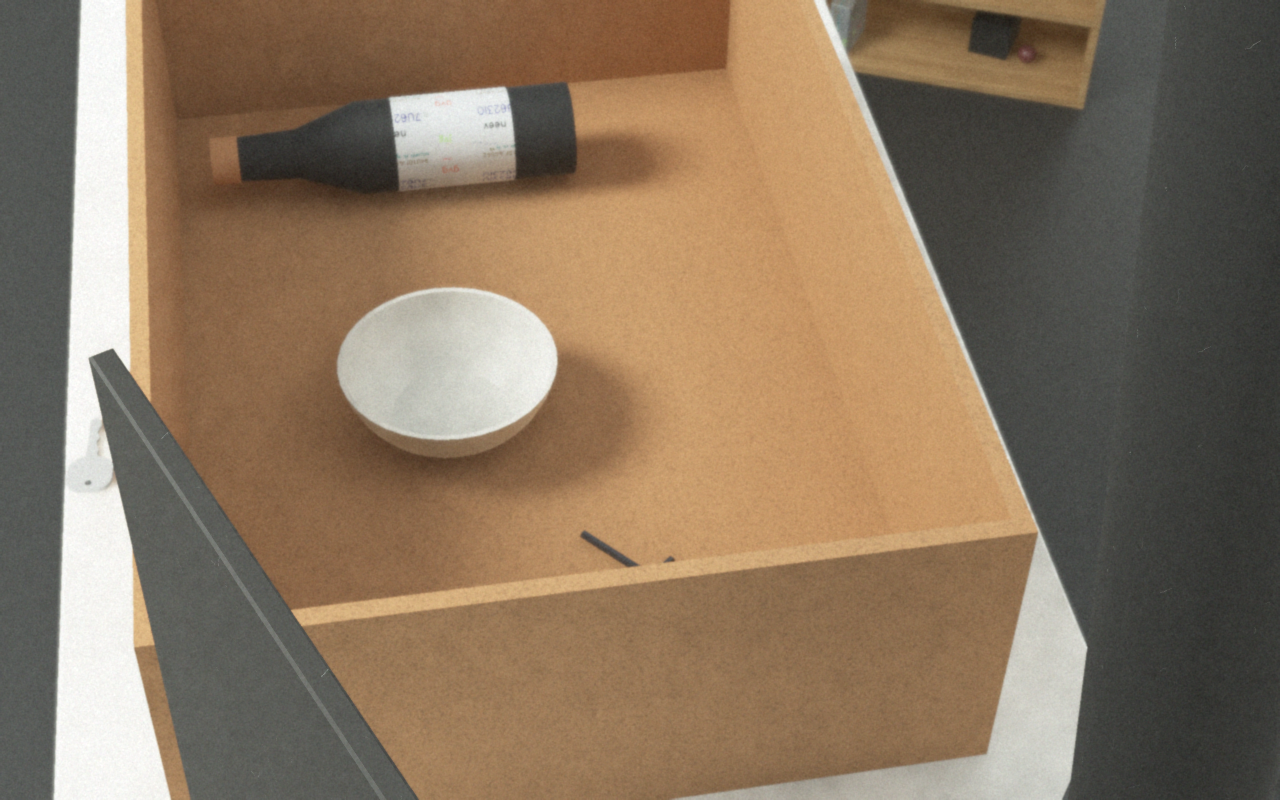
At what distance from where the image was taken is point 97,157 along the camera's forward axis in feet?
4.536

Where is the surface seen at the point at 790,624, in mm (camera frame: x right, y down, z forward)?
(69, 103, 950)

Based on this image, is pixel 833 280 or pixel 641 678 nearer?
pixel 641 678

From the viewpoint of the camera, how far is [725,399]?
4.030 feet

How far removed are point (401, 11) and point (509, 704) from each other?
591mm

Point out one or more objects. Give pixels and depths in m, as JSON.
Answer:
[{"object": "bottle", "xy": [415, 142], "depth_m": 1.318}, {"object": "bowl", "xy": [447, 370], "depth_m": 1.234}]

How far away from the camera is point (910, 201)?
268.5 centimetres

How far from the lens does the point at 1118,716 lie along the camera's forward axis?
66.2 cm

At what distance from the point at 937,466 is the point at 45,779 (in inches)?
49.91

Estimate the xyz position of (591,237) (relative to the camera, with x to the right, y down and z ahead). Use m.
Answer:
(-0.031, -0.104, 1.330)

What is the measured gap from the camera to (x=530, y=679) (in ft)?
3.097

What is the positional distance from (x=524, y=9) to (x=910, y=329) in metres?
0.452

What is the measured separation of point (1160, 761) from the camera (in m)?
0.661

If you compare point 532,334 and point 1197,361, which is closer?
point 1197,361

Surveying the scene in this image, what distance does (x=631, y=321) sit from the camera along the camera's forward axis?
1.275m

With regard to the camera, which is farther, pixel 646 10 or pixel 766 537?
pixel 646 10

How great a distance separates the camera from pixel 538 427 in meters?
1.209

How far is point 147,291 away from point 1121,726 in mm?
570
